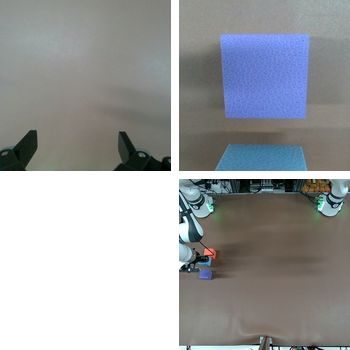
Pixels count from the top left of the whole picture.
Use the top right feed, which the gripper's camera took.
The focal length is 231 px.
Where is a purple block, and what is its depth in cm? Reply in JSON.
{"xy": [264, 75], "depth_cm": 15.6}
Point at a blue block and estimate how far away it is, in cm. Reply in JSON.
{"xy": [260, 167], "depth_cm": 15.1}
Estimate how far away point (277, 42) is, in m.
0.149
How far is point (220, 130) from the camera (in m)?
0.241
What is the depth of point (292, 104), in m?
0.163
